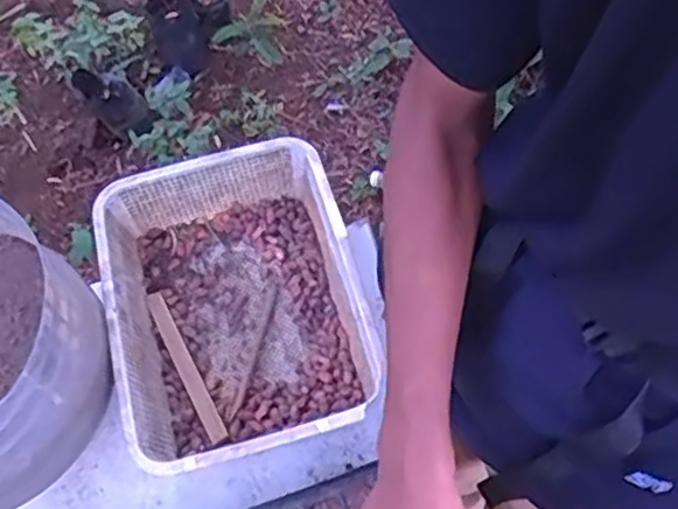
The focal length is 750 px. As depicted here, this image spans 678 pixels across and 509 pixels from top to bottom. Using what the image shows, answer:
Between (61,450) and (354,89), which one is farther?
(354,89)

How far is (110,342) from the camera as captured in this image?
2.107 feet

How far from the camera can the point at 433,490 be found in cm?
45.7

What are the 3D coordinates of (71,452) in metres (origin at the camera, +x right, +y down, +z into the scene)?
(-0.219, 0.162, 0.611)

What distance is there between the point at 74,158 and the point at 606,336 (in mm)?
1420

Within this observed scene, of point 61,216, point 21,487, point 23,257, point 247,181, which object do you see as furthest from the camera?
point 61,216

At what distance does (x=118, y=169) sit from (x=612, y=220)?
1.425 meters

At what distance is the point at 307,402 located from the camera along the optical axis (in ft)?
2.211

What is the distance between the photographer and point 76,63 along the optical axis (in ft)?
5.164

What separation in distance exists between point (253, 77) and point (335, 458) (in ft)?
4.021

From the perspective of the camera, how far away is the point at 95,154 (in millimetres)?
1640

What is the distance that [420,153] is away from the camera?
47.3cm

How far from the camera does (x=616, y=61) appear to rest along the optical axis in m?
0.300

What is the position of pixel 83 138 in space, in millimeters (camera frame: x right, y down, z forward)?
(-559, -254, 1630)

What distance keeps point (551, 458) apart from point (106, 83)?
1.329 m

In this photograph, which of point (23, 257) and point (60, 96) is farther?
point (60, 96)

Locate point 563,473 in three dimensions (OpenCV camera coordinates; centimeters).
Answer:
(15.8, 15.4, 52.5)

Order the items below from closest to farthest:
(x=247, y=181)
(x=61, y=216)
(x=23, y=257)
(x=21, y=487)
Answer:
1. (x=21, y=487)
2. (x=23, y=257)
3. (x=247, y=181)
4. (x=61, y=216)

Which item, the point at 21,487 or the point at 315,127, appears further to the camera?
the point at 315,127

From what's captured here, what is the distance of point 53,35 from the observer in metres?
1.570

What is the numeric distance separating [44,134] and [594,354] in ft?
4.763

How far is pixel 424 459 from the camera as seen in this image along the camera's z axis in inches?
18.03

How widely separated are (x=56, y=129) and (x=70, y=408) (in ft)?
3.864
